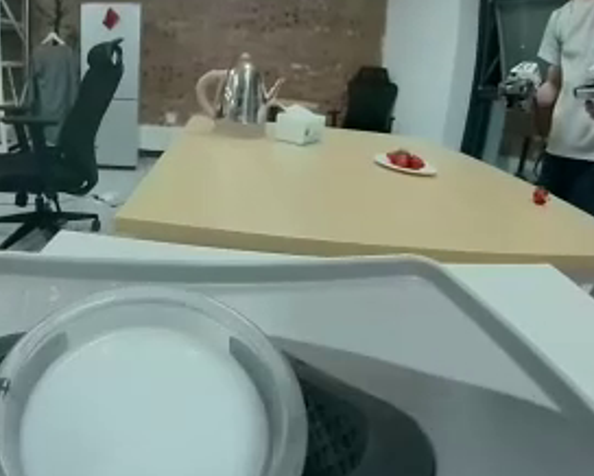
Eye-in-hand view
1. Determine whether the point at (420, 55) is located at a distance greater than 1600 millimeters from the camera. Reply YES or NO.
YES
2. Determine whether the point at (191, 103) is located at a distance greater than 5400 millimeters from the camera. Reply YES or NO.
NO
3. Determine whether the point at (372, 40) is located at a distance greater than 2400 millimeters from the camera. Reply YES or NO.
YES
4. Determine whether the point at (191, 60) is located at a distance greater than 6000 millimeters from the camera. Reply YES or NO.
NO
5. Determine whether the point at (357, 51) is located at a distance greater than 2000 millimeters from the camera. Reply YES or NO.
YES
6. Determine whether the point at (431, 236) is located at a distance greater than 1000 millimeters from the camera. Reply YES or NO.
NO
